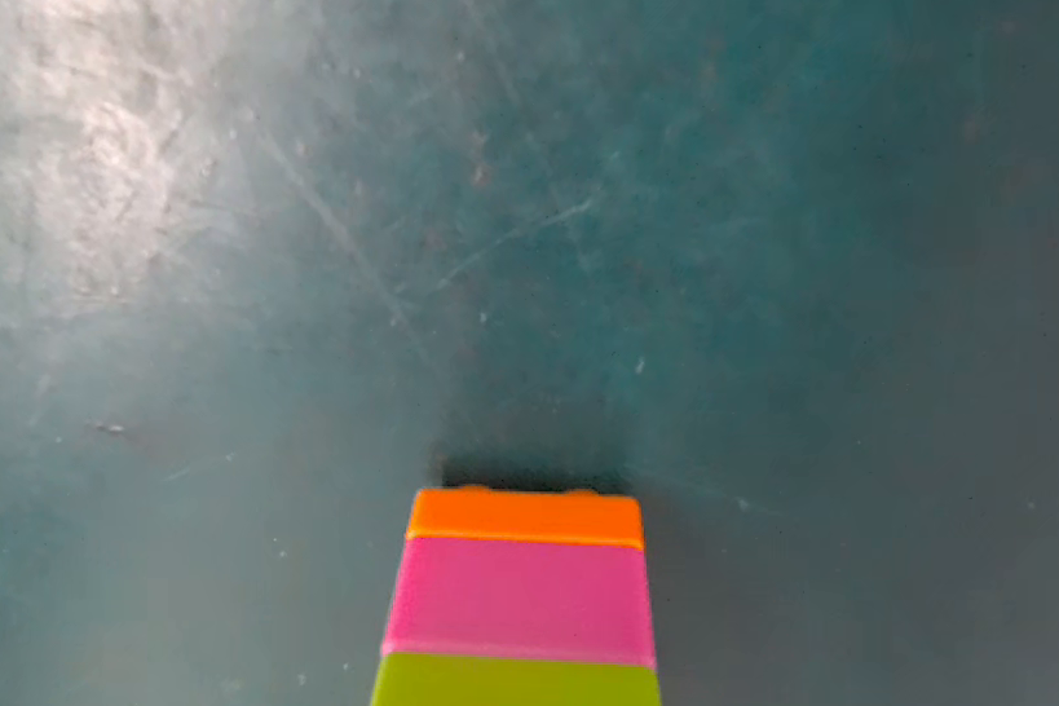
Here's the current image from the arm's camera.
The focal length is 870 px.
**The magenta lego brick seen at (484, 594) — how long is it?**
3.1cm.

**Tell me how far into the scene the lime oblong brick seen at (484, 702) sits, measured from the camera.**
9.3cm.

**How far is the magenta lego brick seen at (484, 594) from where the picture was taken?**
10.7cm.

